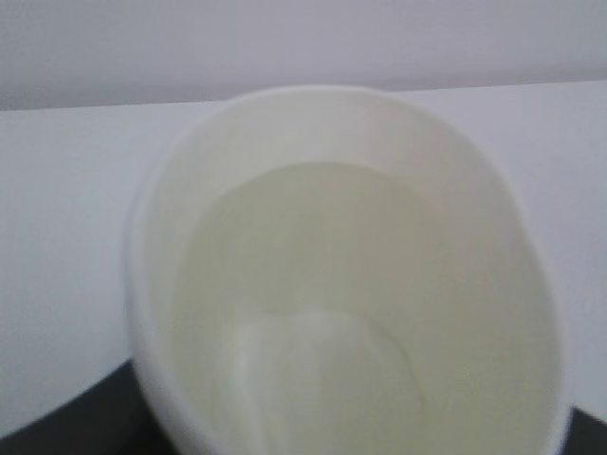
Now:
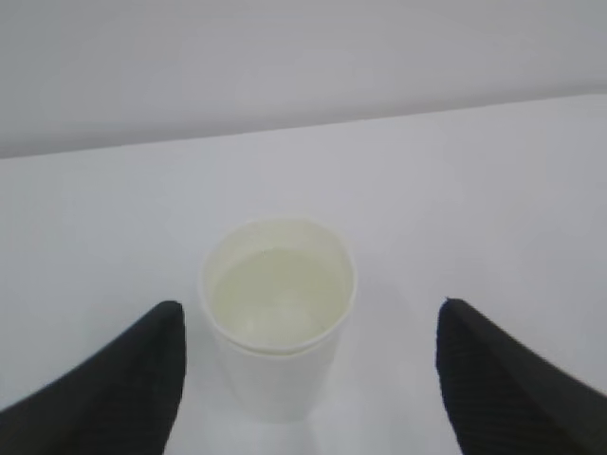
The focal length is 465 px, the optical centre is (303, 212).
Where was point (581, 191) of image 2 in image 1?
out of view
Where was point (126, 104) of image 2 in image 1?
[15, 60]
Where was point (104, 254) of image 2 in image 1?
out of view
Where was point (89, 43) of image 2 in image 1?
out of view
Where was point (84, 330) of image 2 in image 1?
out of view
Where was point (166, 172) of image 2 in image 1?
[71, 160]
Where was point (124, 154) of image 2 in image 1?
[5, 132]
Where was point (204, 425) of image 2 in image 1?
out of view
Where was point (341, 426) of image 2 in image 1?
out of view
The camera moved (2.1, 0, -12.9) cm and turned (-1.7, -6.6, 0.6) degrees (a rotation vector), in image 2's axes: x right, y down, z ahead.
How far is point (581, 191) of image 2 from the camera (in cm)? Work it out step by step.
Match in image 1: out of view, so can't triangulate
Depth by eye ≈ 38.4 cm
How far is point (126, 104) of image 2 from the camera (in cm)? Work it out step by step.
Match in image 1: (15, 60)
Lens distortion: small
With the camera's turn undone = (15, 60) rotated by (1.7, 6.6, -0.6) degrees = (81, 57)
Parallax in y = 57 − 104 = -47 px
Pixels from centre = 57 − 212 = -155 px
Depth = (focal length × move down − pixels from centre × move ahead) ÷ parallax = (465 × 0 − (-155) × (-12.9)) ÷ (-47) = (0 − 1999.5) ÷ (-47) = -1999.5 ÷ (-47) = 42.5 cm
